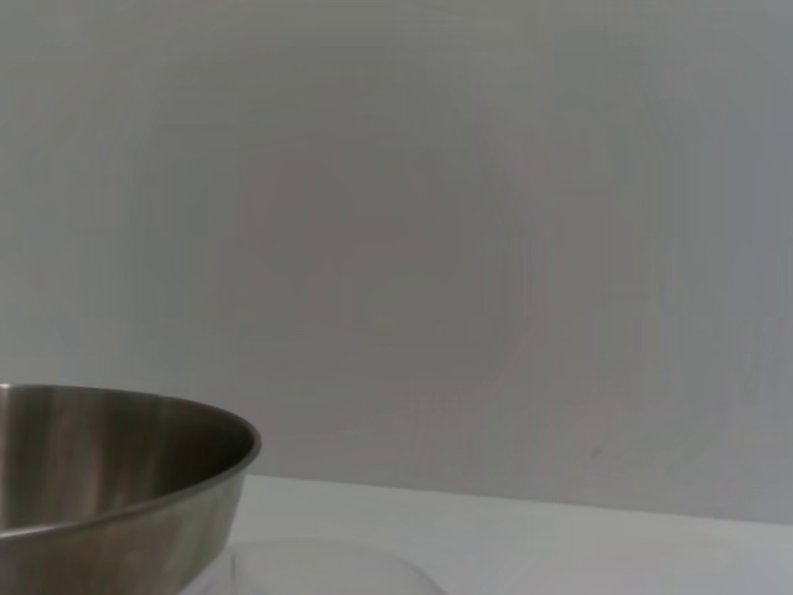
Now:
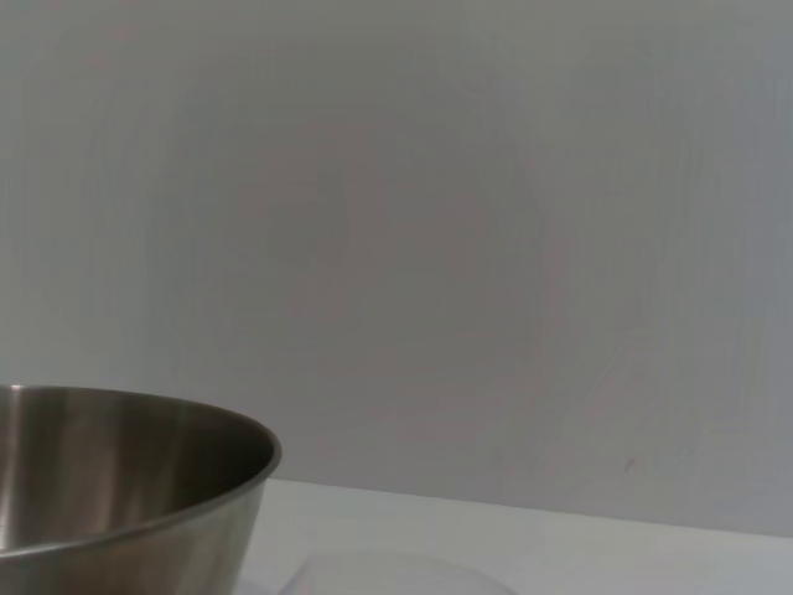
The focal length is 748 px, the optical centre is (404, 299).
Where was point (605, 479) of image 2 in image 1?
[572, 468]
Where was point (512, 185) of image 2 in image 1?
[482, 187]
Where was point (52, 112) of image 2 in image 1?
[32, 115]
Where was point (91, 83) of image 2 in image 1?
[70, 88]
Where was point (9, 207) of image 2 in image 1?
out of view
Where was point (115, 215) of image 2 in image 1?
[96, 216]
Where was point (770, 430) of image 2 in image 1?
[727, 420]
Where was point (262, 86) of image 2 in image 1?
[239, 90]
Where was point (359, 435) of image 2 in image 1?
[337, 429]
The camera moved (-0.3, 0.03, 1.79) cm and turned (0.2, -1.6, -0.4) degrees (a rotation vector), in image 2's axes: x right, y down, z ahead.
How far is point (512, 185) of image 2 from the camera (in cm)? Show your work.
Same point in image 1: (482, 187)
Lens distortion: small
Corrected for the turn = (482, 187) rotated by (-0.2, 1.6, 0.4) degrees = (504, 190)
Disparity in x = 504 - 512 = -8 px, too small to triangulate
Depth: about 48.8 cm
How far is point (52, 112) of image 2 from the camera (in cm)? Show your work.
Same point in image 1: (32, 115)
Lens distortion: small
Corrected for the turn = (32, 115) rotated by (-0.2, 1.6, 0.4) degrees = (59, 118)
Disparity in x = 59 - 52 = 7 px, too small to triangulate
Depth: about 52.8 cm
